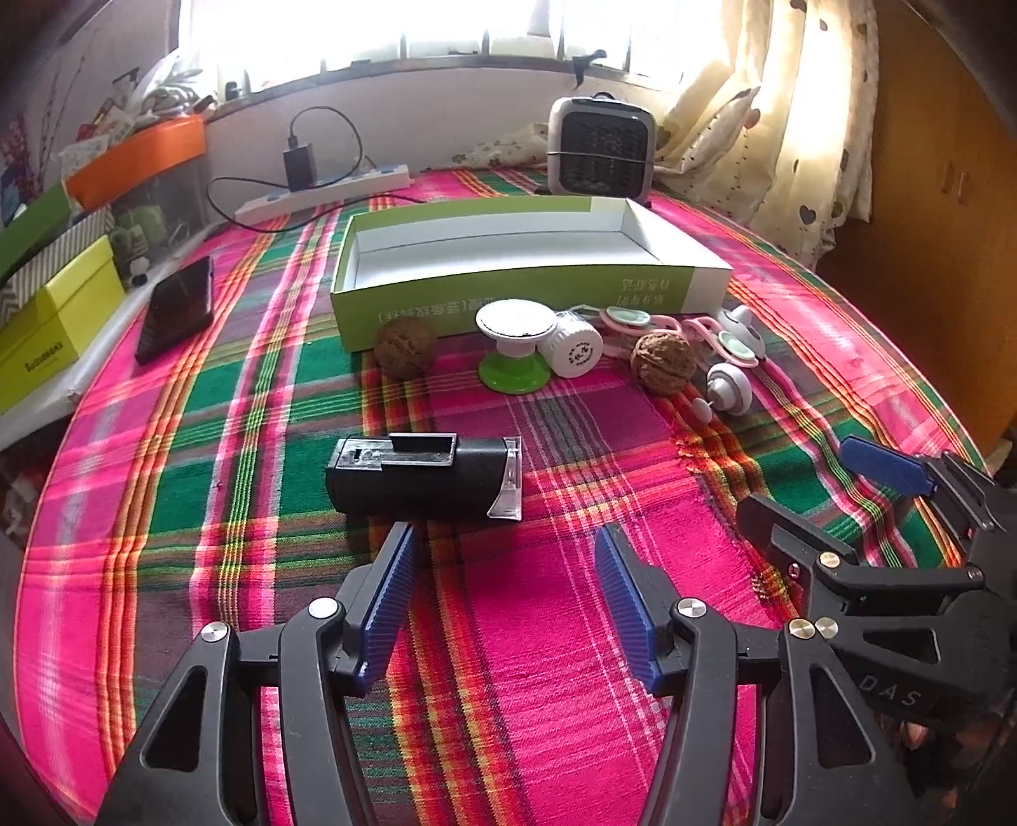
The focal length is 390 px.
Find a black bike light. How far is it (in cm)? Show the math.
Location: (426, 477)
Edge pixels: (422, 518), (425, 432)
Size in pixels = √((425 − 422)² + (518 − 432)²) = 86 px
Physical size ≈ 2.8 cm
Distance from the camera = focal length × physical size / size in pixels = 390 × 2.8 / 86 = 12.7 cm
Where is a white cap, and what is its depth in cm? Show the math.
Location: (575, 350)
Edge pixels: (554, 373), (588, 322)
Size in pixels = √((588 − 554)² + (373 − 322)²) = 61 px
Physical size ≈ 2.7 cm
Distance from the camera = focal length × physical size / size in pixels = 390 × 2.7 / 61 = 17.3 cm
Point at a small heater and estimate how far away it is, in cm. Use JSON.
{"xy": [601, 148], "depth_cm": 33.1}
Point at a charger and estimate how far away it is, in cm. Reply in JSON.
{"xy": [300, 168], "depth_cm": 38.7}
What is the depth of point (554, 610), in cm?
11.1
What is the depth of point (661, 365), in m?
0.16
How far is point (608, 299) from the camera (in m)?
0.21
